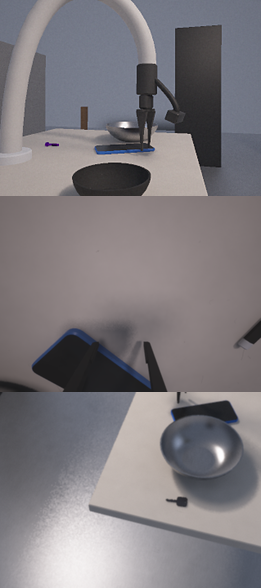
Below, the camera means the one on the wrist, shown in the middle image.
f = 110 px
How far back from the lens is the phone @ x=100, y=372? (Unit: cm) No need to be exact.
That's 12 cm.

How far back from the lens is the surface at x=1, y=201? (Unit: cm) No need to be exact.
That's 7 cm.

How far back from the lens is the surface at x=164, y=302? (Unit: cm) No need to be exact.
That's 10 cm.

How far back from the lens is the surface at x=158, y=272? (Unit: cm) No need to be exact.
That's 9 cm.

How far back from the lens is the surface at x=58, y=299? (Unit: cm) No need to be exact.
That's 10 cm.

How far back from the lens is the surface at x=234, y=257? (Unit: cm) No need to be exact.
That's 8 cm.

